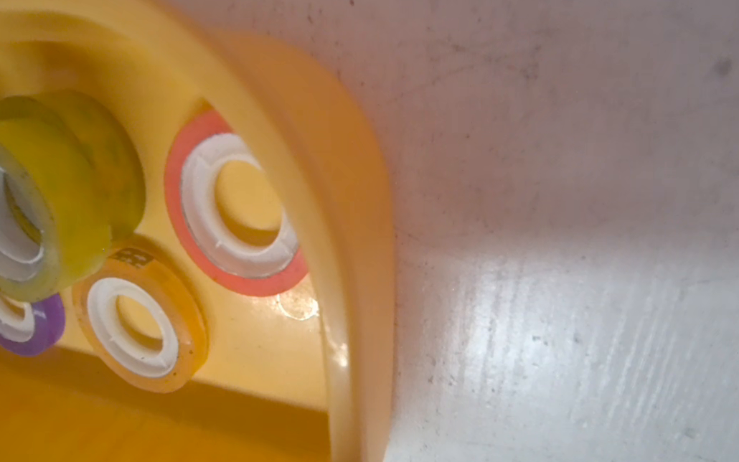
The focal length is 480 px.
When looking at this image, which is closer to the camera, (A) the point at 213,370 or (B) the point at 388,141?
(B) the point at 388,141

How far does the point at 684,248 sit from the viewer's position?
11.5cm

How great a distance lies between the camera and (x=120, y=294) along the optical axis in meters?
0.173

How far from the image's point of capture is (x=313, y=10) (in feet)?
0.414

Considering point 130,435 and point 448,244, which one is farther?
point 130,435

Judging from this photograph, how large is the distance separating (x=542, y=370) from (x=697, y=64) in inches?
3.06

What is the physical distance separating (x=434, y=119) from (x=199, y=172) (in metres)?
0.073

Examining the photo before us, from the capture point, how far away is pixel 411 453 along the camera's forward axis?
162 millimetres

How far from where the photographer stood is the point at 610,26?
10.7 cm

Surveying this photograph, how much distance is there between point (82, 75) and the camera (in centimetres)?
15.8

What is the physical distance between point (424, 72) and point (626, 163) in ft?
0.167

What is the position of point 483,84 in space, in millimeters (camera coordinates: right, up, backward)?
(27, 31, -119)

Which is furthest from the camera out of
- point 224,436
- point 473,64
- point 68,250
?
point 224,436

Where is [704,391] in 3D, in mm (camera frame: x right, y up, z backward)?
(86, -39, -123)

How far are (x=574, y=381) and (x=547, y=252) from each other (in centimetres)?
3.7

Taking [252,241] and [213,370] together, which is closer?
[252,241]

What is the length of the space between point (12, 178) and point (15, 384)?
12.8 centimetres

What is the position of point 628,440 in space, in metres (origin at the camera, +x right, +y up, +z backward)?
(0.074, -0.056, -0.134)

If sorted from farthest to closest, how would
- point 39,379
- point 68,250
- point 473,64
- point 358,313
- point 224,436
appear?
point 39,379
point 224,436
point 68,250
point 473,64
point 358,313

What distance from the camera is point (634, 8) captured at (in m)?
0.105

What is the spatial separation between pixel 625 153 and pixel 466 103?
0.038 m

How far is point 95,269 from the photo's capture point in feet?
0.522

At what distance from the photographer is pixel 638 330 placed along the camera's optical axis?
124 mm
